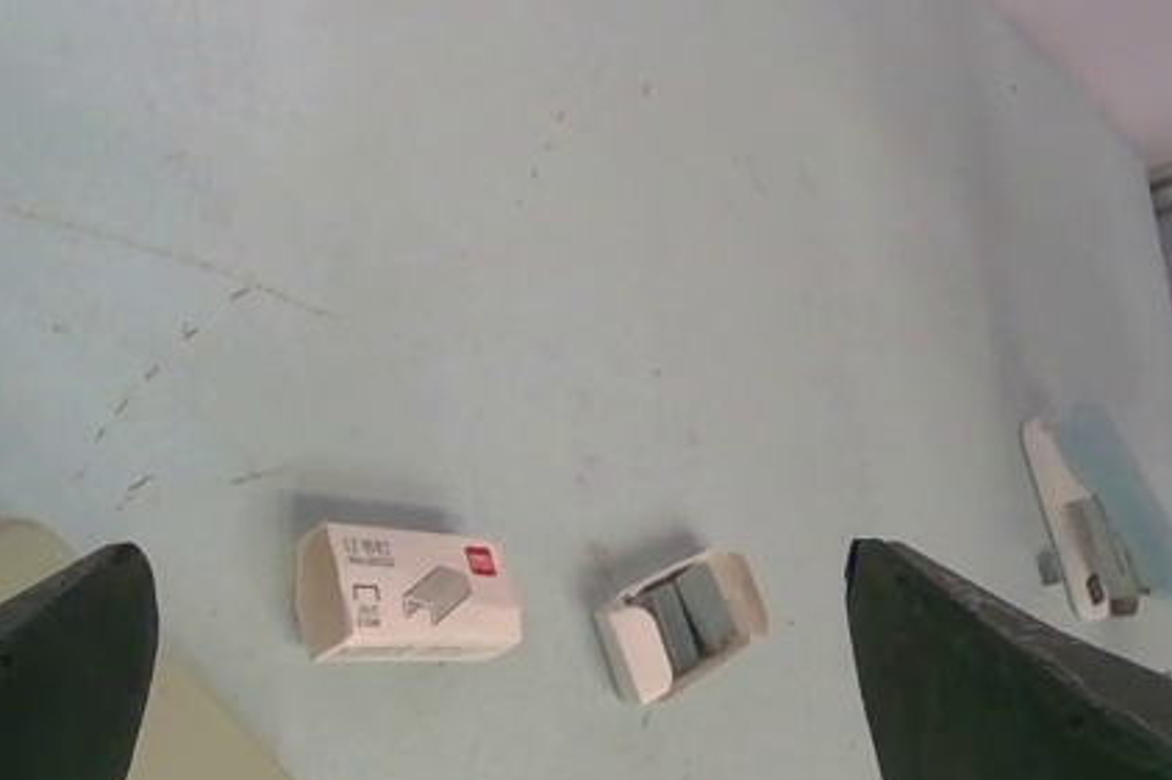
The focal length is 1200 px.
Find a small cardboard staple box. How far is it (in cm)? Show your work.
Position in the image: (404, 595)
Endpoints: (409, 531), (409, 659)
Size in pixels = 659 - 531 = 128 px
True size: about 3.1 cm
Distance from the camera = focal length * true size / size in pixels = 1200 * 3.1 / 128 = 29.1 cm
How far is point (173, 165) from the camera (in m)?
0.297
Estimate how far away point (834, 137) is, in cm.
55.0
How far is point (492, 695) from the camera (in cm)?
32.5
